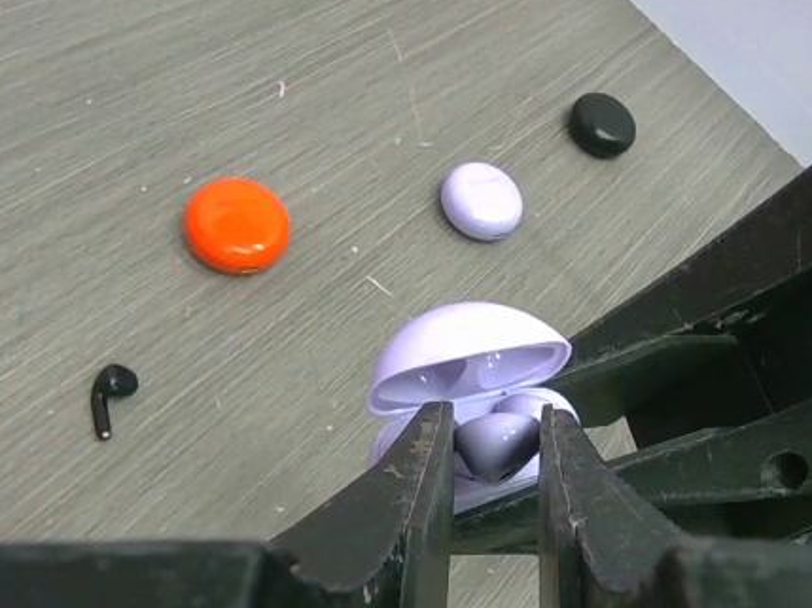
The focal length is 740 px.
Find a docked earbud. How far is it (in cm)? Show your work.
Pixel: (496, 444)
Edges: (496, 413), (496, 482)
Apparent size = 482 - 413 = 69 px
Real size ≈ 1.4 cm
Depth = focal length · real size / apparent size = 740 · 1.4 / 69 = 15.0 cm
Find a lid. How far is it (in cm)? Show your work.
Pixel: (458, 349)
Edges: (375, 369), (555, 331)
Apparent size = √((555 - 375)² + (369 - 331)²) = 184 px
Real size ≈ 3.9 cm
Depth = focal length · real size / apparent size = 740 · 3.9 / 184 = 15.7 cm
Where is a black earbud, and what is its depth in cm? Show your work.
Pixel: (118, 381)
Edges: (94, 423), (125, 369)
Apparent size = √((125 - 94)² + (423 - 369)²) = 62 px
Real size ≈ 2.5 cm
Depth = focal length · real size / apparent size = 740 · 2.5 / 62 = 29.8 cm
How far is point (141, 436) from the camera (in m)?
0.314
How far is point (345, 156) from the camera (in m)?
0.426
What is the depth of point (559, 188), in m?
0.485
